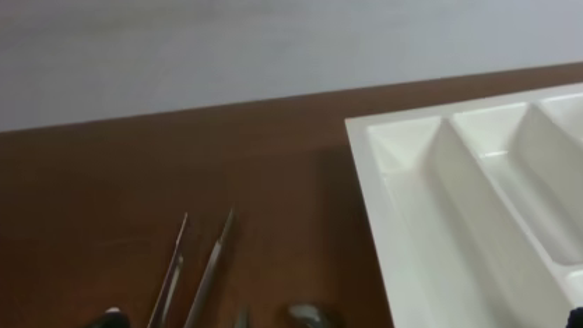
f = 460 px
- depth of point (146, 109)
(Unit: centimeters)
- 64.0 centimeters
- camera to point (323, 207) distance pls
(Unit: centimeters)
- 39.8 centimeters
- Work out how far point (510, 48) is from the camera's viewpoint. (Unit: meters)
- 0.565 meters
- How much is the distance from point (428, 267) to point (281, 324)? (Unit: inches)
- 4.3 inches
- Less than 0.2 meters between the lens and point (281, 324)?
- nope
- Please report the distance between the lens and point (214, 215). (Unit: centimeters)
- 41.8 centimeters
